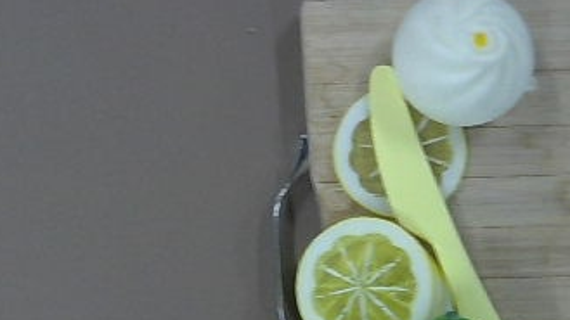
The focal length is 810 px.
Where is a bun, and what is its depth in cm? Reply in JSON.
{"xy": [465, 54], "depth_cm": 31.5}
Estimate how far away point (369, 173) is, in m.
0.340
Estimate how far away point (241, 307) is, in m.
0.363
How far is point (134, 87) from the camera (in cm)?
37.4
